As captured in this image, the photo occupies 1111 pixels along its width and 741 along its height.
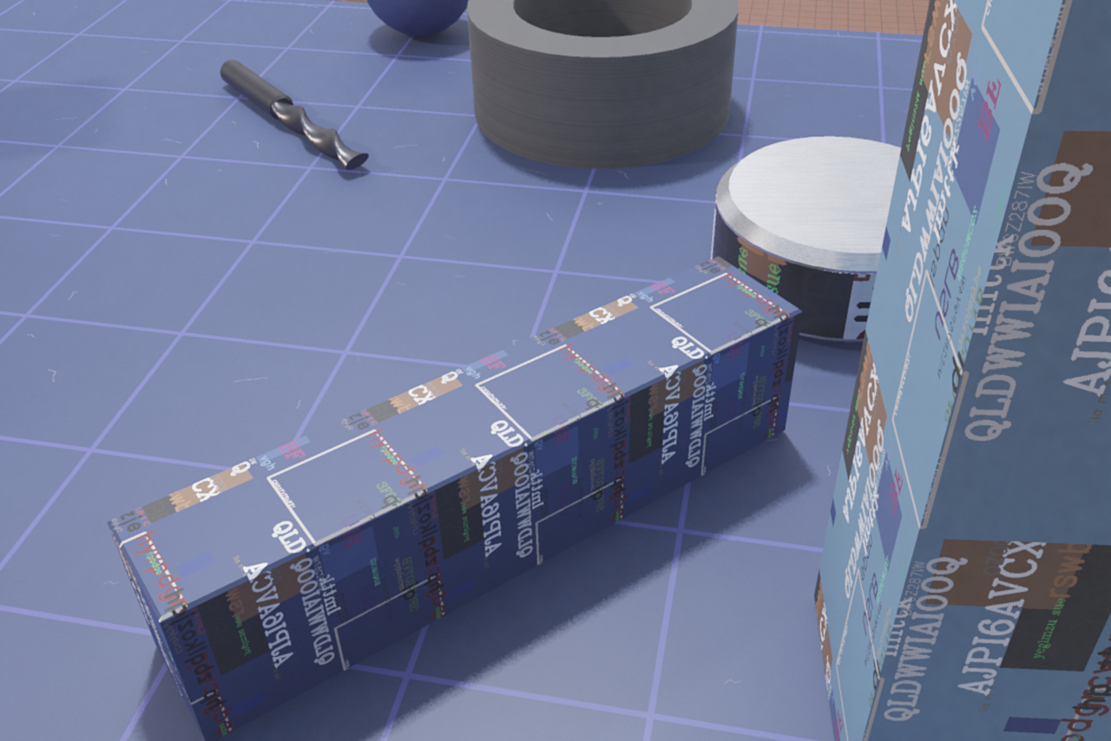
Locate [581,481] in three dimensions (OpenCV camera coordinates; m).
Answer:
(0.007, 0.028, 0.281)

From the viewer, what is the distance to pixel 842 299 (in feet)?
1.131

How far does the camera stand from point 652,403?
0.922ft

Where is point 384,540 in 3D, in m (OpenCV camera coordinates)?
(-0.038, 0.038, 0.249)

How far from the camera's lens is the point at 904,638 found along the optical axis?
0.650 feet

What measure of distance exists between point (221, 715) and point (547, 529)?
89 millimetres

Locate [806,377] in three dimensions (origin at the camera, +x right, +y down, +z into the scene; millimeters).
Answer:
(79, 2, 347)

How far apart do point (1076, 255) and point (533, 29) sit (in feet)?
1.096

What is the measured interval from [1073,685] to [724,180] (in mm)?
217

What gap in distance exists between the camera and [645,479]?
29.7cm

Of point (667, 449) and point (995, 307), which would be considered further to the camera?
point (667, 449)

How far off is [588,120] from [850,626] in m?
0.264

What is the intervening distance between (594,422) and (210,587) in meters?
0.097

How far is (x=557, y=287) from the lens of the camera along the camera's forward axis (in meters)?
0.389

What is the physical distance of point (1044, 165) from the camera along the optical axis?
13.9 cm

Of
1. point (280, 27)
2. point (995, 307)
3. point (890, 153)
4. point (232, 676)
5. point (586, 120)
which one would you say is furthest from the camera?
point (280, 27)

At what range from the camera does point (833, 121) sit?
0.483m

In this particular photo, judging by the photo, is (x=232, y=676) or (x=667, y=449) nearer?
(x=232, y=676)

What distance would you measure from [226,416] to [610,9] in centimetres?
27.9

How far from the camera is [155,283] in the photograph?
39.6cm

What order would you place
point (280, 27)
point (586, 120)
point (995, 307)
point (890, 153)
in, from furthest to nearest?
point (280, 27)
point (586, 120)
point (890, 153)
point (995, 307)

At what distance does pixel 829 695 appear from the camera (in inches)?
10.01
